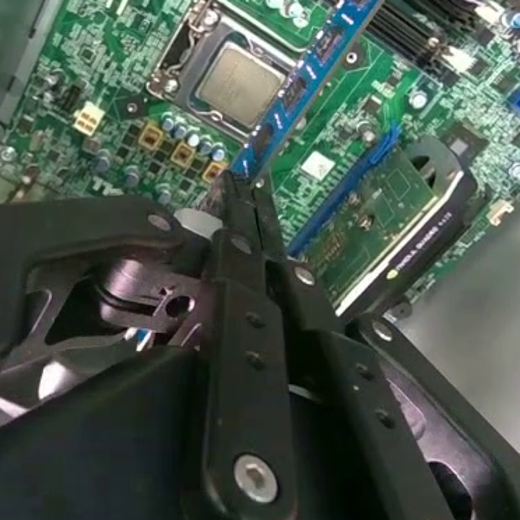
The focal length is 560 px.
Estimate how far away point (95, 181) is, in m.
0.293
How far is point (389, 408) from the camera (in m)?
0.089
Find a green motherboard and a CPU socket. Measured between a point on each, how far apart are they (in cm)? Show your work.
Green motherboard: at (104, 55), depth ≈ 26.0 cm
CPU socket: at (235, 74), depth ≈ 25.6 cm
Gap across the image ≈ 6.2 cm
Depth gap = 26.0 - 25.6 = 0.4 cm
Straight-line distance = √(gap across the image² + depth gap²) = √(6.2² + 0.4²) = 6.2 cm
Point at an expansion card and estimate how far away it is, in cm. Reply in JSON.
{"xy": [403, 214], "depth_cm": 22.3}
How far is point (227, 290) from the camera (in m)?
0.102
